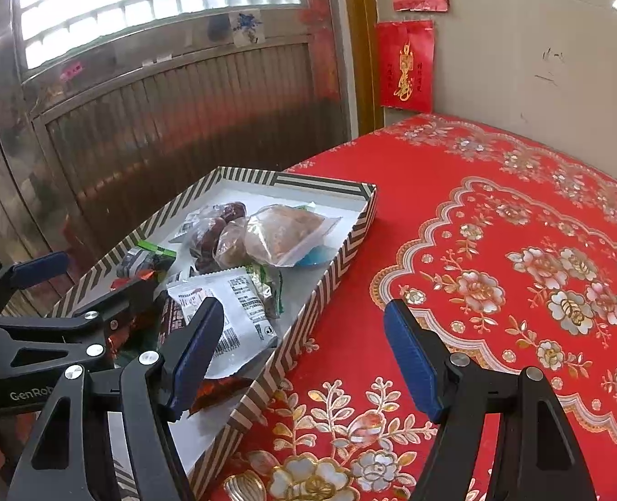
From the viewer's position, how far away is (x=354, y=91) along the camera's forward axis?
26.32 inches

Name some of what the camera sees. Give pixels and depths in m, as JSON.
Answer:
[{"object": "red cloth", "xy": [510, 220], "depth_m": 0.264}]

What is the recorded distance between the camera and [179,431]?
5.63 inches

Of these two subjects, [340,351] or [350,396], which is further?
[340,351]

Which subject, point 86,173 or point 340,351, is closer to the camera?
point 340,351

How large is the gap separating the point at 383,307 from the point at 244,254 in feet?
0.384

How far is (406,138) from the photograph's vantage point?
1.537 ft

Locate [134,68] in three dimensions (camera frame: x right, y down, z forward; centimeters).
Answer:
(-30.1, -31.0, 33.7)

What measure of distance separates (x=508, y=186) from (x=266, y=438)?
0.412 metres

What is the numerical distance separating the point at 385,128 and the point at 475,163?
21.1 centimetres

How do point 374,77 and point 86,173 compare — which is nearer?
point 86,173

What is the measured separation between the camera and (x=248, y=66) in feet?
1.589

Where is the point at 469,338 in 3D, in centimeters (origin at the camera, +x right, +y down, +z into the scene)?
(11.9, 6.6, 17.5)

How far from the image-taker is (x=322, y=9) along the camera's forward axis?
50.8 centimetres

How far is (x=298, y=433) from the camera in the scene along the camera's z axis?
0.474ft

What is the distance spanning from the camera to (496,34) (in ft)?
1.226

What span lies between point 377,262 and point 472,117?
0.567m

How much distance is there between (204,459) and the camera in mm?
106
